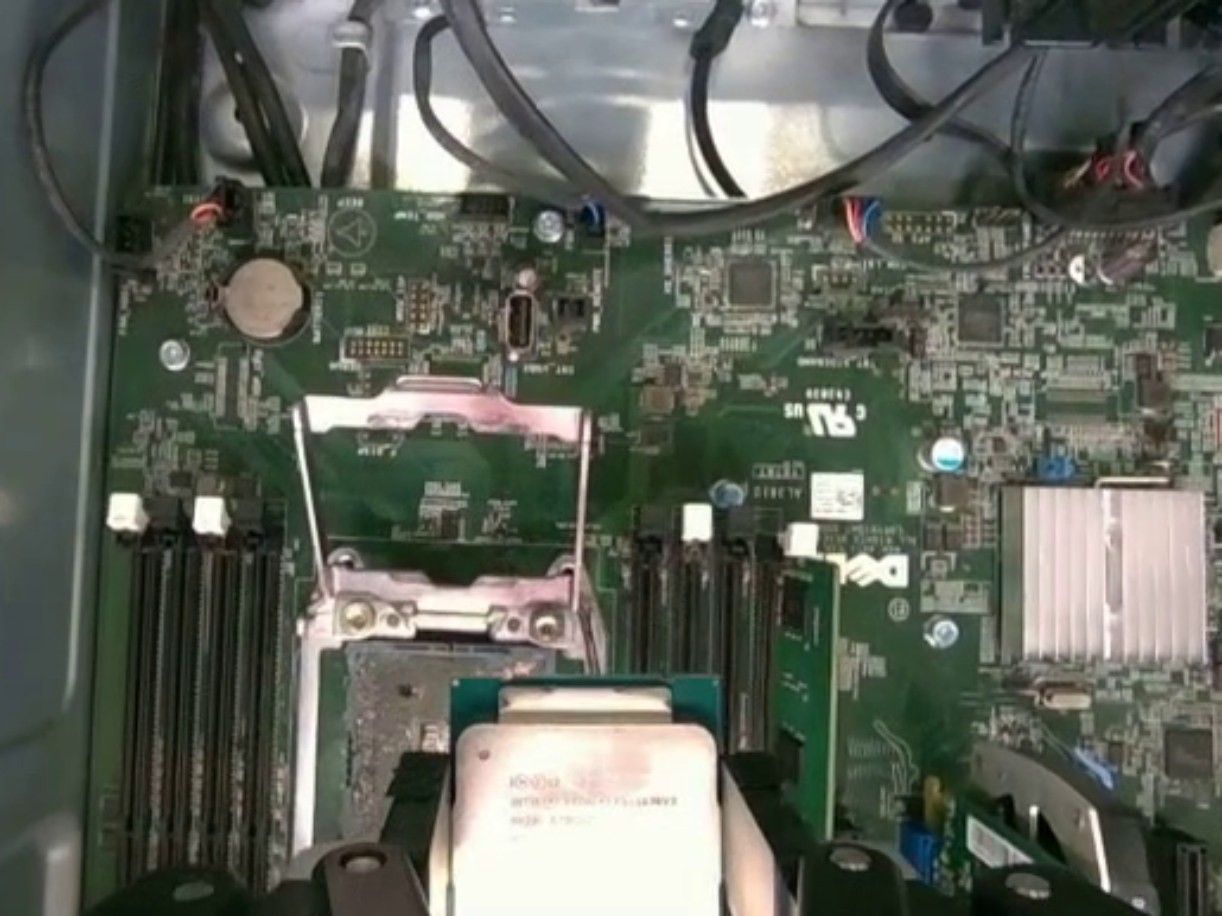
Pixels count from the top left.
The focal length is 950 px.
How far is the silver heatsink from me, looking through this camera? Report lengths in cm. 22.1 centimeters
how wide is the silver heatsink, more than 8 centimeters? No
